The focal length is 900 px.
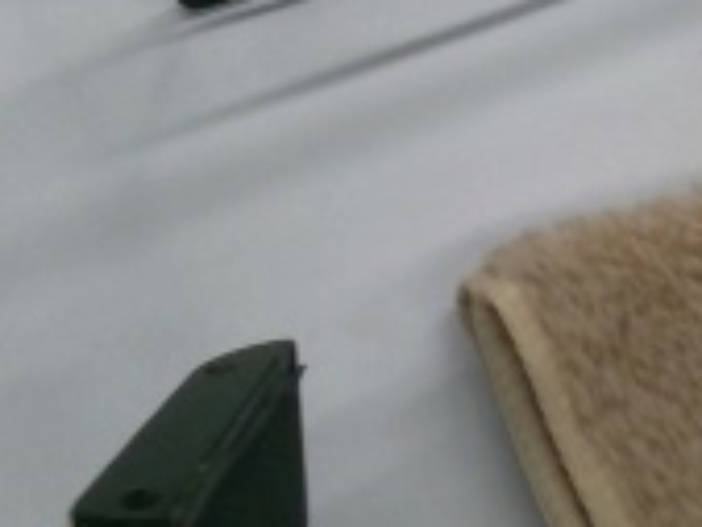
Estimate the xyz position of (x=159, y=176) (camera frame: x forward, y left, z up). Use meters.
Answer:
(0.164, 0.032, 0.015)

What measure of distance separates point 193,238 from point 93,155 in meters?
0.02

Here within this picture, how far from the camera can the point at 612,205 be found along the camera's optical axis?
169mm

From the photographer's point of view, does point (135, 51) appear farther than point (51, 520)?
Yes

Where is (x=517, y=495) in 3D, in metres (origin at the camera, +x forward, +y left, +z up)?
(0.138, -0.026, -0.037)

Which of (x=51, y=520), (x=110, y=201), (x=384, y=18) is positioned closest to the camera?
(x=51, y=520)

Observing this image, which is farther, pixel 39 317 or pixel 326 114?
pixel 326 114

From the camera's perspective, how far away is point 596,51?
0.19 metres

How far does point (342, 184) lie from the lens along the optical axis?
0.547ft

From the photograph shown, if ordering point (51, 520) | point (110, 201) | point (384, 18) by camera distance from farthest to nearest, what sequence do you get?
point (384, 18) > point (110, 201) > point (51, 520)

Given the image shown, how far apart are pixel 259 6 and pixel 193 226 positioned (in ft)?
0.17

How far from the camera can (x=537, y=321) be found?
13.9 centimetres

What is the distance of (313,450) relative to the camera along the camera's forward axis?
0.460 feet

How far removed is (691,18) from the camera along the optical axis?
19.9cm

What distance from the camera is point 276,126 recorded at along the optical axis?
172 millimetres

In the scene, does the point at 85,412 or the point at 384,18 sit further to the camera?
the point at 384,18

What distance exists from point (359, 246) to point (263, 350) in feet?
0.21

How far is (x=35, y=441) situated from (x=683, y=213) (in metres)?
0.11

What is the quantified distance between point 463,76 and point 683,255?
0.06 m

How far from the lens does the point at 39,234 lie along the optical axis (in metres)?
0.16

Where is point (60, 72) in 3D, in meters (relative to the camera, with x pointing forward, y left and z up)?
(0.175, 0.051, 0.034)

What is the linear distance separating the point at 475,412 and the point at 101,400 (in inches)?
2.28

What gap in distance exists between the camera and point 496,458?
0.463 ft
